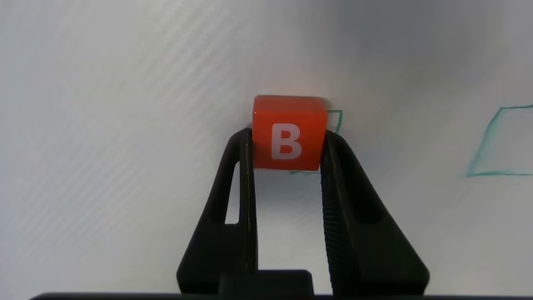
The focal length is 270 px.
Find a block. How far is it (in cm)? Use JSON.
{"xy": [289, 123], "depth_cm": 11.2}
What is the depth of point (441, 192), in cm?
14.7
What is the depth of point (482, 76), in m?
0.112
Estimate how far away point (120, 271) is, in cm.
19.8
